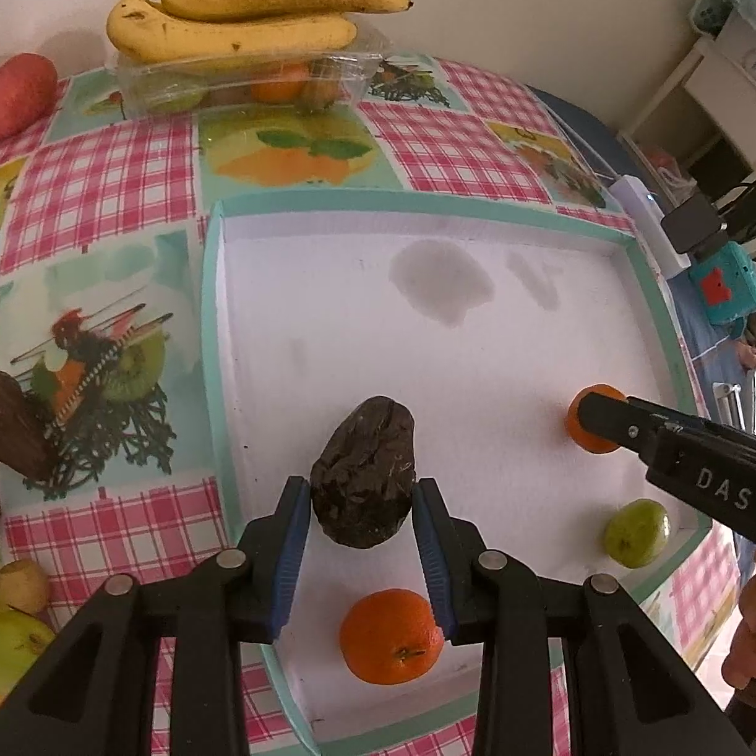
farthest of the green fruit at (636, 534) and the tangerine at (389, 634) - the green fruit
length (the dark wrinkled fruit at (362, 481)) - 2.0in
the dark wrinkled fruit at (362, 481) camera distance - 4.7in
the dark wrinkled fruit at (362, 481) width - 1.4in
